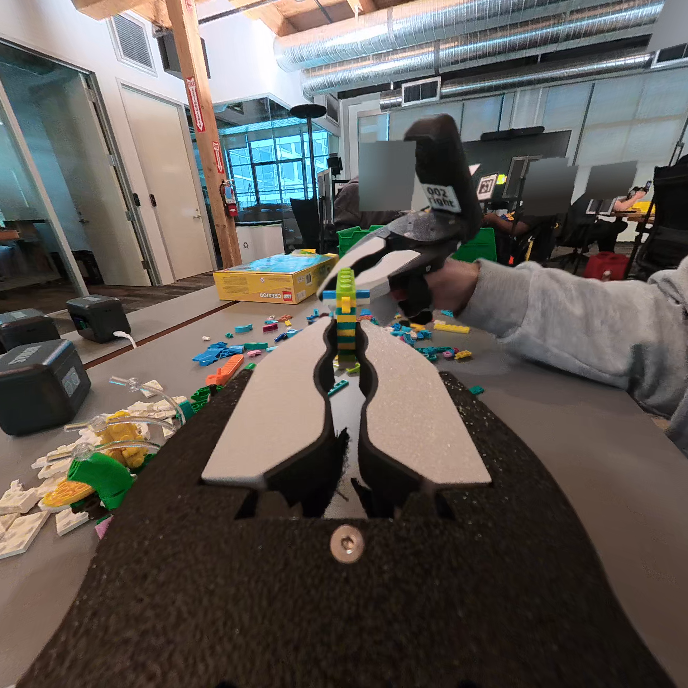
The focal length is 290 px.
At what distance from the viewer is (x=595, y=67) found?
4.393 metres

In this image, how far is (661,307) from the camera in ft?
0.836

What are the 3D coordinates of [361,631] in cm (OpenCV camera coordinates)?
(0.2, 4.0, 4.1)

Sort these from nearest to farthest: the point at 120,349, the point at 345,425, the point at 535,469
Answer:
the point at 535,469 < the point at 345,425 < the point at 120,349

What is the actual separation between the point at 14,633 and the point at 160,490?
16.0 cm

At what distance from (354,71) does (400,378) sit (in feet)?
19.797

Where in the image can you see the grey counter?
[521, 428]

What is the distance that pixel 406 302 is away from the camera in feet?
0.892

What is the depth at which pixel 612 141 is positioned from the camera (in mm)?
4955

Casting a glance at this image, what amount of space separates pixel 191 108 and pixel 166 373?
3953 mm

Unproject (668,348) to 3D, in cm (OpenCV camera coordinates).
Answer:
(27.6, 0.4, 24.5)

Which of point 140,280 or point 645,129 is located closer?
point 140,280

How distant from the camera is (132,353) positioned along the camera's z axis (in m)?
0.393

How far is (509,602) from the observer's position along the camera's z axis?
43 millimetres

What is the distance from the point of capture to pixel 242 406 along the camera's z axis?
0.267 ft

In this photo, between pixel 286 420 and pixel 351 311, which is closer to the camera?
pixel 286 420

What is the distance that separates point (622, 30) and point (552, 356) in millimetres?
5926

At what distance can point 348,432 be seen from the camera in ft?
0.779
